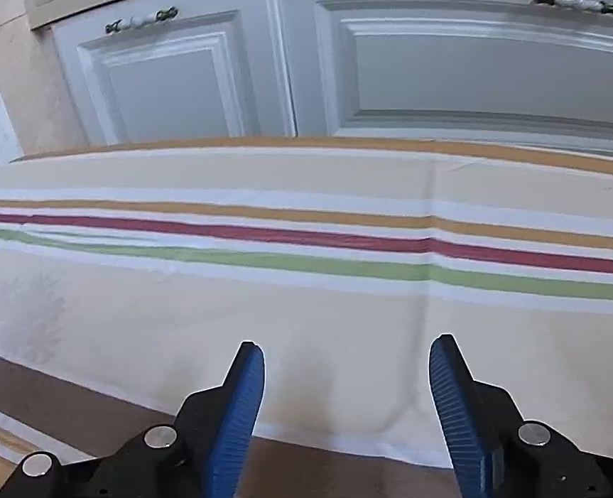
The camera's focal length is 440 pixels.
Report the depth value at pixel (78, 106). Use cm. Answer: 65.8 centimetres
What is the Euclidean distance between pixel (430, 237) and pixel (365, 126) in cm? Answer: 43.1 centimetres
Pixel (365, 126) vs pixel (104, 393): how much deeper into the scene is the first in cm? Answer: 44.7 centimetres
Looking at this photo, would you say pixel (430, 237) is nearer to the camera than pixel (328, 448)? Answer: no
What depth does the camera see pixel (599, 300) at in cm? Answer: 18.0 centimetres
